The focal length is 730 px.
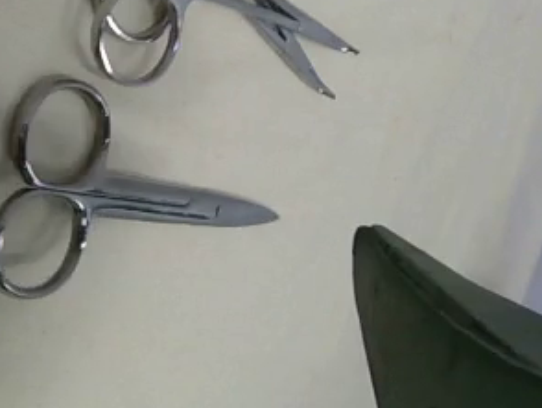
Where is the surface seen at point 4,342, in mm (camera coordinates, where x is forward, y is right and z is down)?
(162, -61, 31)

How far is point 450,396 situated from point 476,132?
37.7 centimetres

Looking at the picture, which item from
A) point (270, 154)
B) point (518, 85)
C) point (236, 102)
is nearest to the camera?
point (236, 102)

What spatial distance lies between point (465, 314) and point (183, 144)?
0.363 ft

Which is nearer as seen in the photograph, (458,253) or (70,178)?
(70,178)

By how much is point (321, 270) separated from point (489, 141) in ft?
0.744

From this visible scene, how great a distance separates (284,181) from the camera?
25.4cm

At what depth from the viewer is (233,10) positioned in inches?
7.46

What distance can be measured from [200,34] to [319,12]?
0.201 ft

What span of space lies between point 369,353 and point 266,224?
11.4 centimetres

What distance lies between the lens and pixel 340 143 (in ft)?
0.927

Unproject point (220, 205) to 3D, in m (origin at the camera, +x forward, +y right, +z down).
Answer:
(0.221, -0.016, 0.000)

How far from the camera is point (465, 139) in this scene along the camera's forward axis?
17.35 inches

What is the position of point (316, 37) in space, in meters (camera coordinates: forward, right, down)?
(0.232, 0.014, -0.053)

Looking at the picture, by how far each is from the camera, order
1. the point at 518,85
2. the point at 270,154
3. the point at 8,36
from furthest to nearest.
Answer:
the point at 518,85
the point at 270,154
the point at 8,36

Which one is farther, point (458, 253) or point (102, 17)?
point (458, 253)

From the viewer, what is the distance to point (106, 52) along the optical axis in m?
0.155

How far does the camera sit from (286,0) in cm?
20.7

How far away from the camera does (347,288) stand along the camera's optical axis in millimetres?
351

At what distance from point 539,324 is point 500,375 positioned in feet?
0.059

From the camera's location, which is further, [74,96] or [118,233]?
[118,233]

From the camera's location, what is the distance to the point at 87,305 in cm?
18.3

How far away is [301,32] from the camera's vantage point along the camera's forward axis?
224mm
